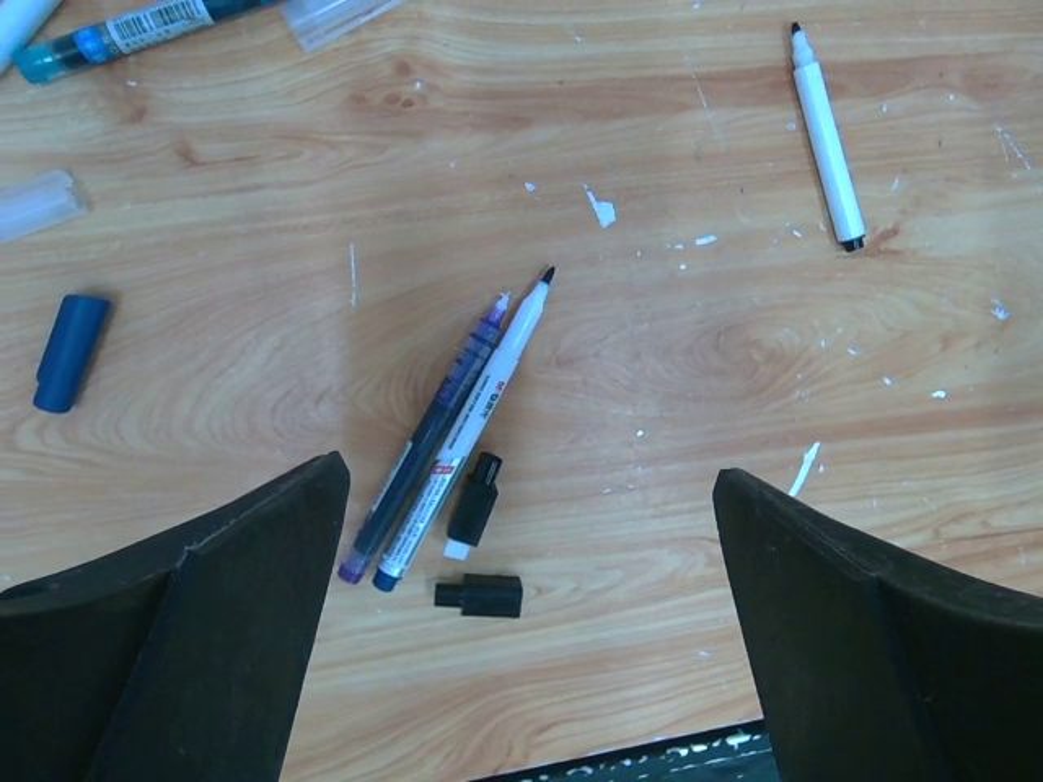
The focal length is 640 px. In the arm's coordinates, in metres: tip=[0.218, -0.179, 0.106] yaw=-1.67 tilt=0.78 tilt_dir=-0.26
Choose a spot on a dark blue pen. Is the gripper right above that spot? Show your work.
Dark blue pen: at (473, 359)
Going straight down, the gripper lands at: (493, 419)
Offset right in the picture: about -0.008 m
Offset up in the picture: about 0.023 m
Picture right, in the arm's axes = (cos(yaw), sin(yaw)) = (cos(-1.67), sin(-1.67)) = (-0.099, -0.995)
Picture up, in the arm's axes = (-sin(yaw), cos(yaw)) = (0.995, -0.099)
Move = offset right * picture right + offset up * picture up = -0.008 * (-0.099, -0.995) + 0.023 * (0.995, -0.099) = (0.024, 0.006) m
Goal = tip + move = (0.218, -0.179) + (0.024, 0.006) = (0.242, -0.173) m
Distance to move = sqrt(0.024^2 + 0.006^2) = 0.025 m
Lined up (within 0.02 m)? 0.025 >= 0.02, so no
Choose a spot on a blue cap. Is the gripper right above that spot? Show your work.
Blue cap: at (82, 313)
Going straight down, the gripper lands at: (493, 419)
Offset right in the picture: about -0.136 m
Offset up in the picture: about 0.037 m
Picture right, in the arm's axes = (cos(yaw), sin(yaw)) = (cos(-1.67), sin(-1.67)) = (-0.099, -0.995)
Picture up, in the arm's axes = (-sin(yaw), cos(yaw)) = (0.995, -0.099)
Move = offset right * picture right + offset up * picture up = -0.136 * (-0.099, -0.995) + 0.037 * (0.995, -0.099) = (0.050, 0.132) m
Goal = tip + move = (0.218, -0.179) + (0.050, 0.132) = (0.268, -0.047) m
Distance to move = sqrt(0.050^2 + 0.132^2) = 0.141 m
Lined up (within 0.02 m)? 0.141 >= 0.02, so no
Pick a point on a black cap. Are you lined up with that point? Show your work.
Black cap: at (483, 595)
Going straight down, the gripper lands at: (493, 419)
Offset right in the picture: about -0.004 m
Offset up in the picture: about -0.066 m
Picture right, in the arm's axes = (cos(yaw), sin(yaw)) = (cos(-1.67), sin(-1.67)) = (-0.099, -0.995)
Picture up, in the arm's axes = (-sin(yaw), cos(yaw)) = (0.995, -0.099)
Move = offset right * picture right + offset up * picture up = -0.004 * (-0.099, -0.995) + (-0.066) * (0.995, -0.099) = (-0.065, 0.011) m
Goal = tip + move = (0.218, -0.179) + (-0.065, 0.011) = (0.153, -0.168) m
Distance to move = sqrt((-0.065)^2 + 0.011^2) = 0.066 m
Lined up (within 0.02 m)? 0.066 >= 0.02, so no
